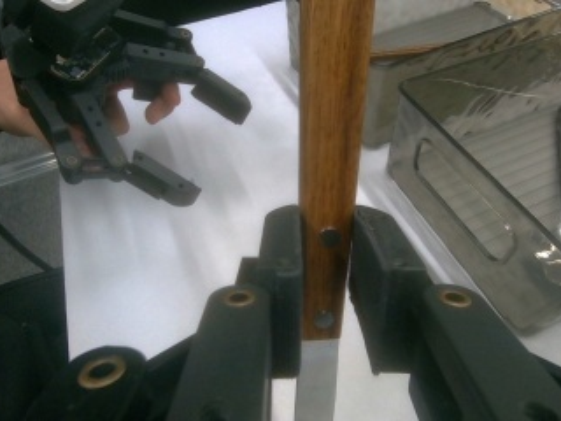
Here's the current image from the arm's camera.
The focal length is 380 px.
**does the surface at (225, 200) sit further than 10 centimeters away from the lens**
yep

**How far is the surface at (442, 92) from me, looking through this camera? A rough figure will do.**
about 26 centimeters

**Given 20 centimeters, is the surface at (200, 72) nearer the camera than that?**
nope

**The surface at (225, 200) from the surface at (507, 283), distance? A rough figure will do.**
about 19 centimeters

**between the surface at (507, 283) and the surface at (386, 264) which is further from camera**
the surface at (507, 283)

